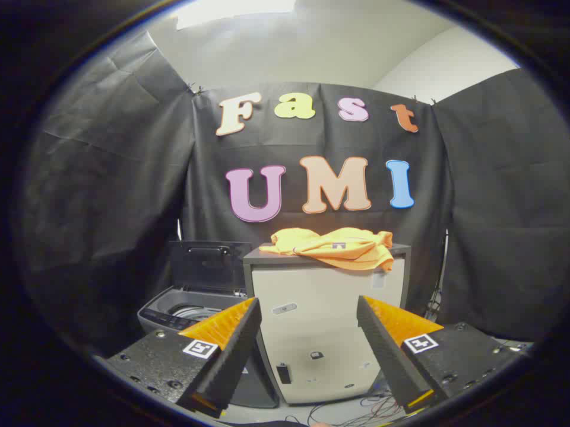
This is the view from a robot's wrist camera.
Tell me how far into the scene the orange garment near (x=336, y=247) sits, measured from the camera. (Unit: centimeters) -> 37.2 centimeters
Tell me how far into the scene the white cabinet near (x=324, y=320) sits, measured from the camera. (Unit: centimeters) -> 36.4 centimeters
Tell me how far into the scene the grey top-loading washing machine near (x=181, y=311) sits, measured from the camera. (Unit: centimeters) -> 58.2 centimeters
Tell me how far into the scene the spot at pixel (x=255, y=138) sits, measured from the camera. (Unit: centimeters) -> 91.2 centimeters
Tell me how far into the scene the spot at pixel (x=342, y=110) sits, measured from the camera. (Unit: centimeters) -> 91.2 centimeters
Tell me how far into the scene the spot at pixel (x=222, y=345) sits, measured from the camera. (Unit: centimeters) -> 7.3 centimeters
